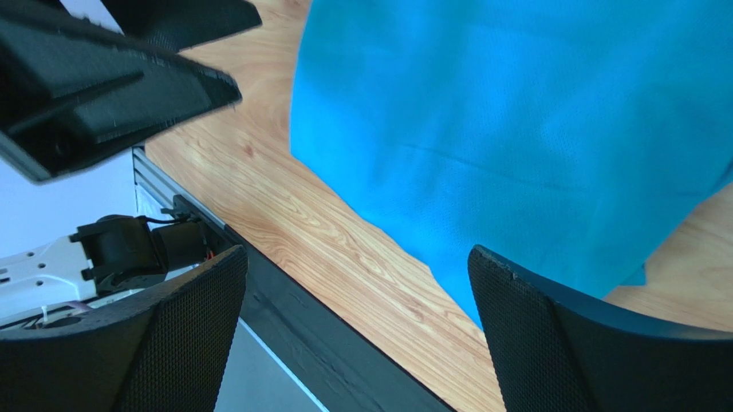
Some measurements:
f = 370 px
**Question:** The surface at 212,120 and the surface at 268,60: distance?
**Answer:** 0.147 m

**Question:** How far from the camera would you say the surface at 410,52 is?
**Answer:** 0.217 m

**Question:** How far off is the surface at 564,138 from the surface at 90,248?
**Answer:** 0.476 m

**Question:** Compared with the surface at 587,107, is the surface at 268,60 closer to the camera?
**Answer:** nope

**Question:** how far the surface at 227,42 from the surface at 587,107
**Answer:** 0.373 m

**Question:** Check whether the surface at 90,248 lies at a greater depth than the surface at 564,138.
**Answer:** yep

